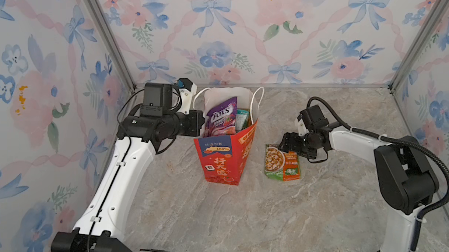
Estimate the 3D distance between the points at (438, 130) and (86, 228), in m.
1.097
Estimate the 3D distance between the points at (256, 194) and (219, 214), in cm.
13.8
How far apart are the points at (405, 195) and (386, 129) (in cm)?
62.6
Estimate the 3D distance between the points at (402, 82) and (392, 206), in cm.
83.1
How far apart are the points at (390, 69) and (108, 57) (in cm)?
118.4
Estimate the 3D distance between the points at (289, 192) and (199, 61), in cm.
64.8
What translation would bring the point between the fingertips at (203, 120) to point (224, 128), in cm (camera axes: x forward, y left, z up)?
2.5, -5.9, -2.6
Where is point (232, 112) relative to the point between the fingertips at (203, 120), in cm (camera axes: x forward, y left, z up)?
3.7, -8.2, 2.3
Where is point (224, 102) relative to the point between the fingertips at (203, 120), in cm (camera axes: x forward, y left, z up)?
7.8, -5.3, 5.3
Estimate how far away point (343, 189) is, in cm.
93.3
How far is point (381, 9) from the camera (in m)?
0.991
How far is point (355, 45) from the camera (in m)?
1.113
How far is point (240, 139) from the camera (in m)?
0.773
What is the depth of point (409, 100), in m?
1.180
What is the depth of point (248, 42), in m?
1.098
